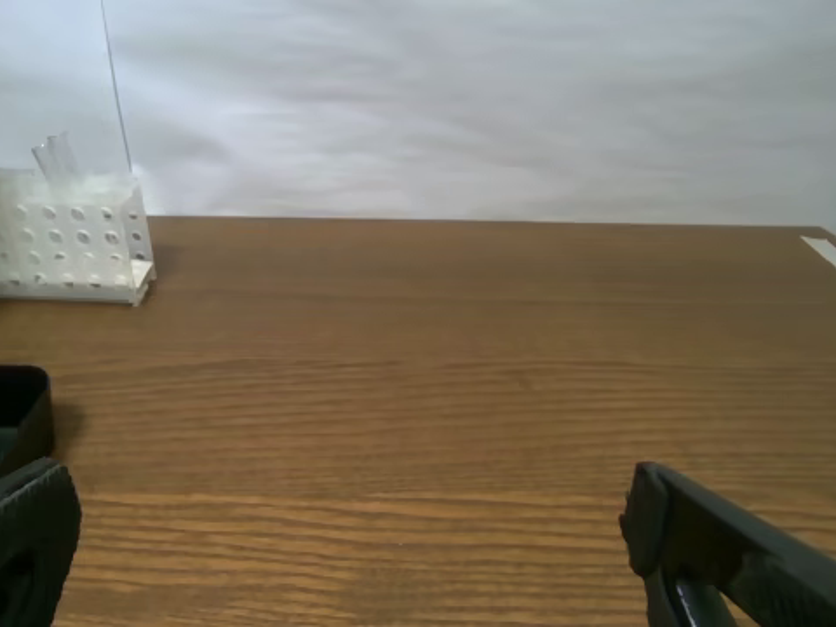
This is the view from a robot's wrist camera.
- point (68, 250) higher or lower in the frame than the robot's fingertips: higher
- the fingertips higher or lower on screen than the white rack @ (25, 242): lower
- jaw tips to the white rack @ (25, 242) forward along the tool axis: 34.2 centimeters
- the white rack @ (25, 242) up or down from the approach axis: down
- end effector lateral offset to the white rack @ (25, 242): 26.0 centimeters to the left
